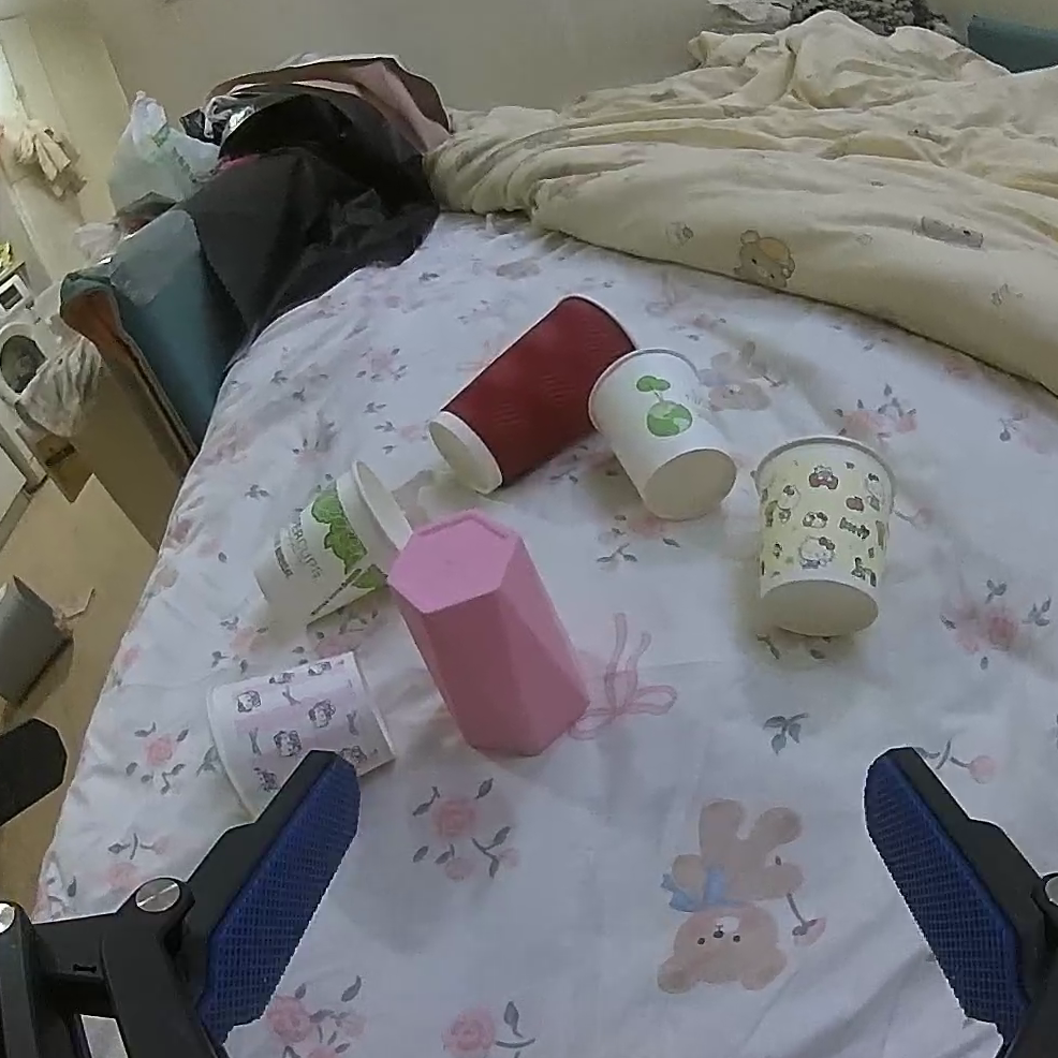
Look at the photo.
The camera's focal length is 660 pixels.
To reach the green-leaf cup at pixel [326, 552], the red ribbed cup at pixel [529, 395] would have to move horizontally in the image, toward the left.
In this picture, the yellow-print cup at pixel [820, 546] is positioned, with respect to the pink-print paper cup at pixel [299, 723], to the right.
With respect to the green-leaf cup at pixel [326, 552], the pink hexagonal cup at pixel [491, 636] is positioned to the right in the frame.
